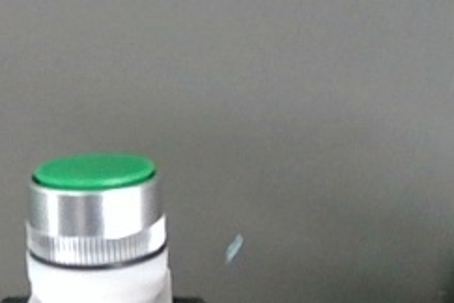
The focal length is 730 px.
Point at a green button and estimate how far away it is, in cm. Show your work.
Pixel: (92, 173)
Edge pixels: (34, 172), (154, 172)
Span in pixels = 154 - 34 = 120 px
Physical span ≈ 2.4 cm
Distance from the camera = focal length * physical span / span in pixels = 730 * 2.4 / 120 = 14.6 cm
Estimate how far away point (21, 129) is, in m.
0.330
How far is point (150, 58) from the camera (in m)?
0.322
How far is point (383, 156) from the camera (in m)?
0.330
